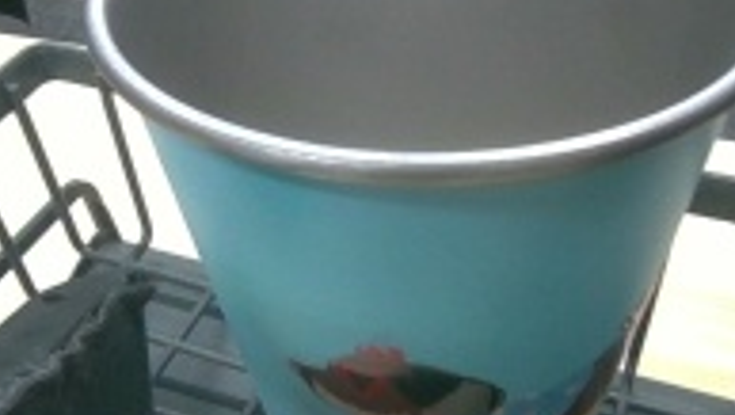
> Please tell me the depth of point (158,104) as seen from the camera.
8.5 centimeters
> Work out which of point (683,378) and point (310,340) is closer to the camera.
point (310,340)
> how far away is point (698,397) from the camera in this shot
19.8 centimeters
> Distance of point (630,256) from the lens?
9.6 centimeters
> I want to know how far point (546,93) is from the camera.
14.8 centimeters
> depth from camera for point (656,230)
9.6 centimeters
